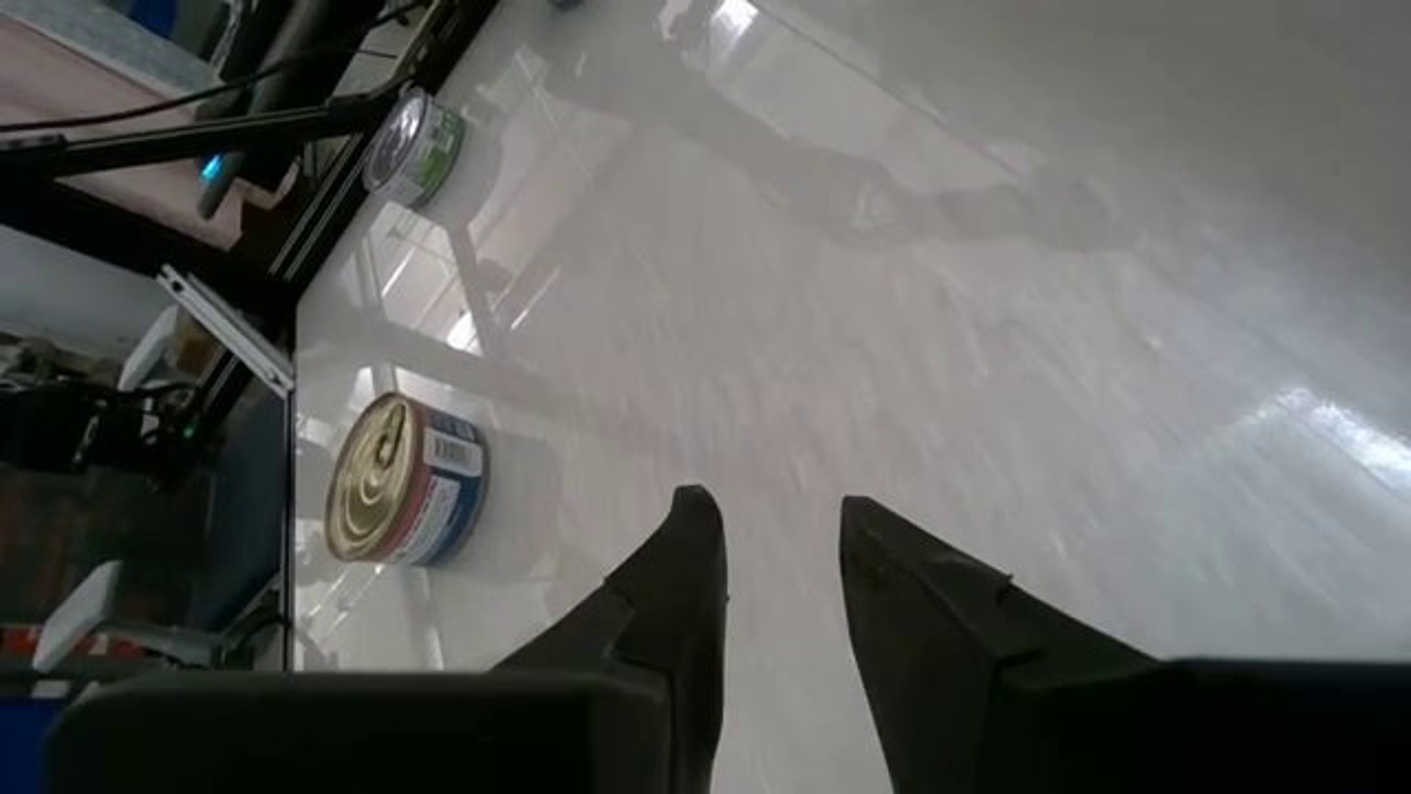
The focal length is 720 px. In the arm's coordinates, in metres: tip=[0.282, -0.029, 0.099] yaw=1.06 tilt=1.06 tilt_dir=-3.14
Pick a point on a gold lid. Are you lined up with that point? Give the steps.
Gold lid: at (375, 462)
Where the gripper would land, going straight down: (1024, 623)
Offset right in the image ~ -0.282 m
Offset up in the image ~ 0.108 m
Image right, in the arm's axes = (cos(yaw), sin(yaw)) = (cos(1.06), sin(1.06)) = (0.489, 0.872)
Image up, in the arm's axes = (-sin(yaw), cos(yaw)) = (-0.872, 0.489)
Move = offset right * image right + offset up * image up = -0.282 * (0.489, 0.872) + 0.108 * (-0.872, 0.489) = (-0.232, -0.193) m
Goal = tip + move = (0.282, -0.029) + (-0.232, -0.193) = (0.050, -0.222) m
Length of the move = sqrt((-0.232)**2 + (-0.193)**2) = 0.302 m
Lined up (within 0.02 m)? 0.302 >= 0.02, so no
